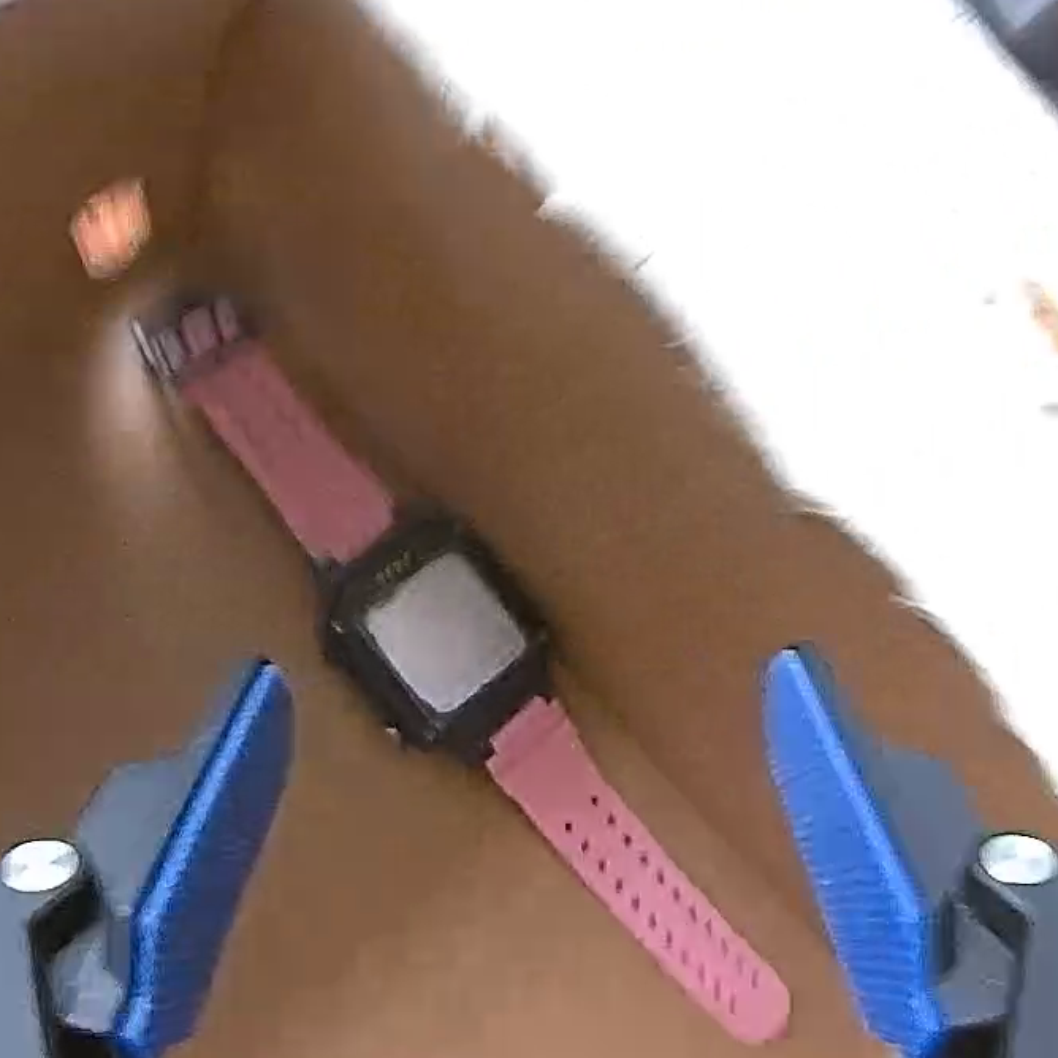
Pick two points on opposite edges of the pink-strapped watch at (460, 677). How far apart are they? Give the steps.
True span: about 4.1 cm
Endpoints: (396, 733), (536, 612)
Span in pixels = sqrt((536 - 396)^2 + (733 - 612)^2) = 185 px
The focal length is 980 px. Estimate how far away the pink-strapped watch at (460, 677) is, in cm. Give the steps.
Distance = focal length * true span / span in pixels = 980 * 4.1 / 185 = 21.7 cm
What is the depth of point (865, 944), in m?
0.076
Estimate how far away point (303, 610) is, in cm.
20.8
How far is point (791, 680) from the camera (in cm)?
10.4
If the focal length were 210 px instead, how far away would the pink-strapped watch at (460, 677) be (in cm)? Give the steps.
Distance = focal length * true span / span in pixels = 210 * 4.1 / 185 = 4.7 cm
